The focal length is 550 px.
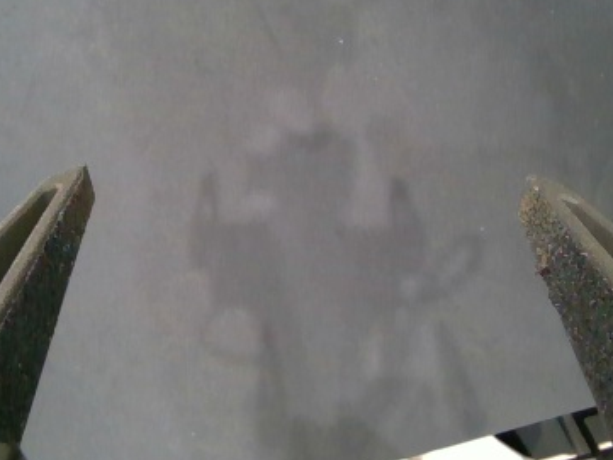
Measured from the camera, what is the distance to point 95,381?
1.094 ft

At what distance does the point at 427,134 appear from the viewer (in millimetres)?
313

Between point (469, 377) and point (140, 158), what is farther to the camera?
point (469, 377)

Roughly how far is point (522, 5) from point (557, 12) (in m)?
0.020

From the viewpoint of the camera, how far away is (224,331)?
33.0 cm

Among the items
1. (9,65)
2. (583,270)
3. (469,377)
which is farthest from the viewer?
(469,377)

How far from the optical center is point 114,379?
1.095ft

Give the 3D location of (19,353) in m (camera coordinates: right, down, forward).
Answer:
(-0.045, 0.019, 0.083)

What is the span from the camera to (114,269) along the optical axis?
0.321m

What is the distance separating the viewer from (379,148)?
313 millimetres

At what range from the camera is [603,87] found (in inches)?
12.27

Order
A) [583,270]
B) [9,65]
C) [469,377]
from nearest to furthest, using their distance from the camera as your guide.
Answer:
[583,270], [9,65], [469,377]

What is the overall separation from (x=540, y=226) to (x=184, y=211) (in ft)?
0.753

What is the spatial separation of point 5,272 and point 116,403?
275 millimetres

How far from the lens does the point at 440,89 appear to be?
30.9cm

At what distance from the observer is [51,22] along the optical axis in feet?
0.962

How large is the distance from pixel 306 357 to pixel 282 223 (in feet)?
0.271

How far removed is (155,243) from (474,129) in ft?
0.634

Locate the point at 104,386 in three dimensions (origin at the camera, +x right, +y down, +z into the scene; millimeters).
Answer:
(-125, 96, 334)

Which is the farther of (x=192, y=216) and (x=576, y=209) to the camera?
(x=192, y=216)

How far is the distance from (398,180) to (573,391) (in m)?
0.164

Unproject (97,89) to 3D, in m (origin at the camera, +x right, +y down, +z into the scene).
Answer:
(-0.119, -0.080, 0.301)
